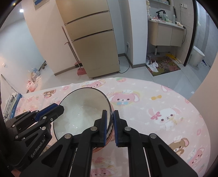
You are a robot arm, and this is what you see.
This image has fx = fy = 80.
Q: Need to know if the pink cartoon-print tablecloth at [149, 109] is further from the camera than the spot at [139, 91].
A: No
Q: Relative to the camera, is the spot at [65, 65] nearer than the spot at [57, 37]?
A: No
Q: Compared with the spot at [125, 57], is the spot at [45, 38] closer to the camera?
A: Yes
Q: Camera-to-spot at [174, 64] range?
A: In camera coordinates, the spot at [174, 64] has a depth of 1.264 m.
Q: Quick one: depth of the spot at [134, 112]?
A: The z-distance from the camera to the spot at [134, 112] is 0.199 m.
